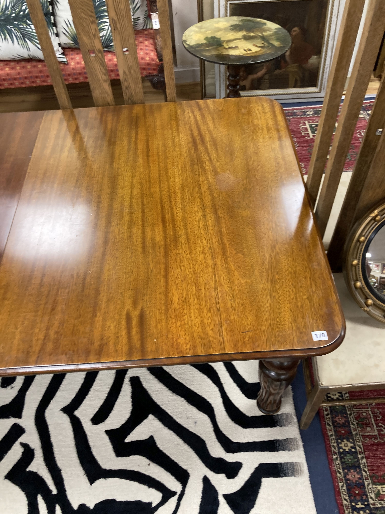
At its longest, the painted circular table top at (236, 40) measures roughly 0.5 metres.
The distance between the camera and the painted circular table top at (236, 40) comes out to 2.6 metres.
From the viewpoint of this photo, the carved table leg at (274, 382) is 1.8 metres away.
